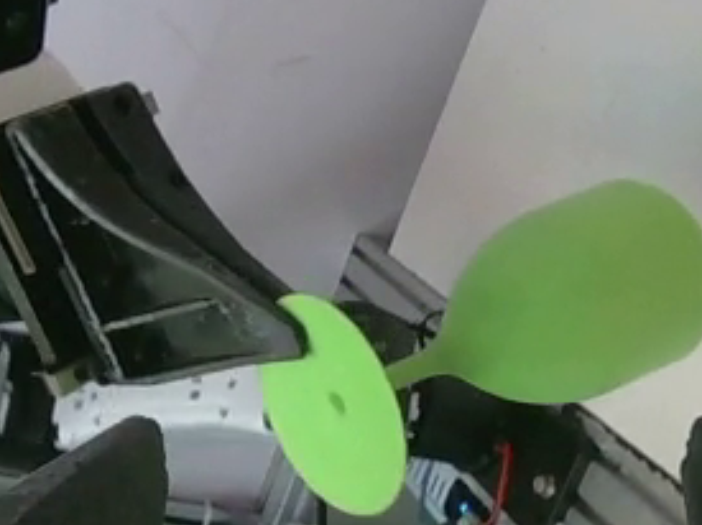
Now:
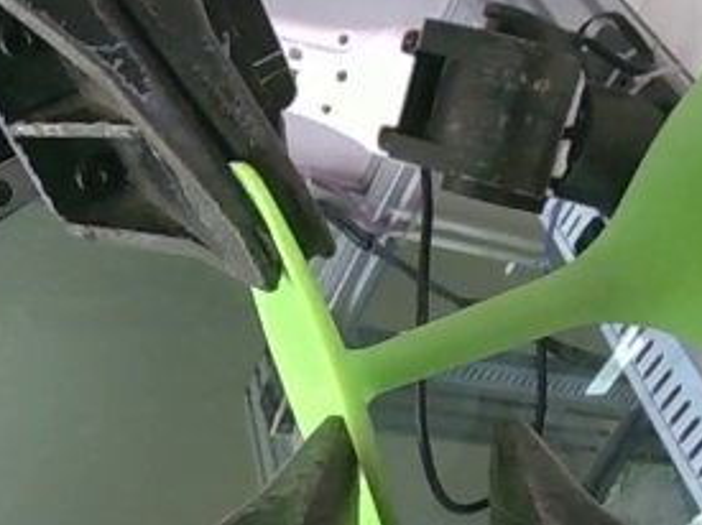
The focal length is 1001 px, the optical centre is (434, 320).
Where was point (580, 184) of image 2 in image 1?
[436, 441]
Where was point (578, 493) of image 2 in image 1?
on the gripper
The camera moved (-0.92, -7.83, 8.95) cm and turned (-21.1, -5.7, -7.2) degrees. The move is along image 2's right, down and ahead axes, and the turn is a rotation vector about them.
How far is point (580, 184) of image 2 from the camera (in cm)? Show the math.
Match in image 1: (436, 441)
Lens distortion: small
With the camera's turn undone = (436, 441) rotated by (21.1, 5.7, 7.2) degrees = (546, 73)
Shift in y = 73 − 184 = -111 px
Pixels from centre = 73 − 320 = -247 px
Depth = (focal length × move down − pixels from centre × move ahead) ÷ shift = (1001 × (-7.83) − (-247) × 8.95) ÷ (-111) = (-7837.83 − (-2210.65)) ÷ (-111) = -5627.18 ÷ (-111) = 50.7 cm
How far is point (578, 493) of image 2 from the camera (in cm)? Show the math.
Match in image 1: it moves with the camera, so can't triangulate
Depth ≈ 10.9 cm
